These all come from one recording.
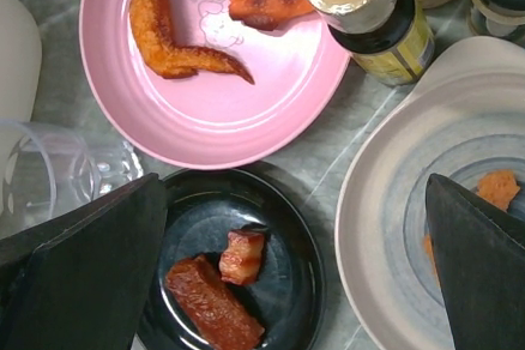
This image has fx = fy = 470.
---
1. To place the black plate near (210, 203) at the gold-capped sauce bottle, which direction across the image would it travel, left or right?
Right.
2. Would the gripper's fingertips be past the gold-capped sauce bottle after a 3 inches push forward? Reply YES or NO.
YES.
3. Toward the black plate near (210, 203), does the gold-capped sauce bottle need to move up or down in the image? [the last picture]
Down.
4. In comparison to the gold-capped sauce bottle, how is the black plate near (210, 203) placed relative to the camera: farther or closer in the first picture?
Farther.
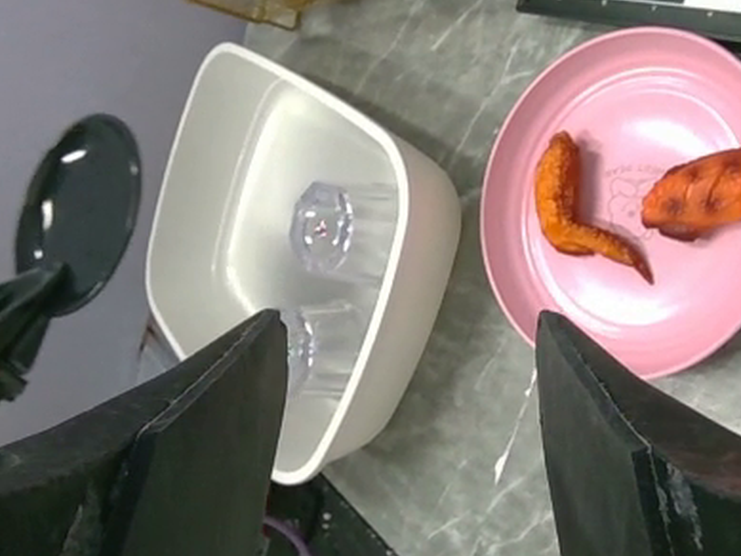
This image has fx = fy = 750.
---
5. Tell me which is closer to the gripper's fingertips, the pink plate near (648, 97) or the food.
The food.
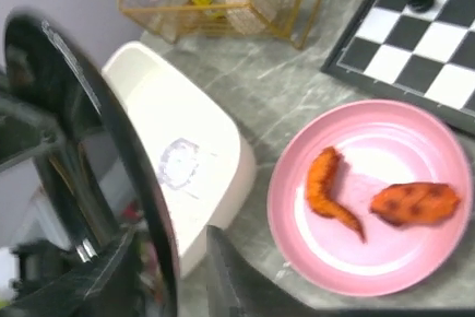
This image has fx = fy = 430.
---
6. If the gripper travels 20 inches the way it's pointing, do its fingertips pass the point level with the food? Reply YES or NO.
YES.
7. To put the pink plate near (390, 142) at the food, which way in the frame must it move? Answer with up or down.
Down.
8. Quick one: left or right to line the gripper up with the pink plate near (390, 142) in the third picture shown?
Right.
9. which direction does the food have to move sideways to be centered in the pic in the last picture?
Left.
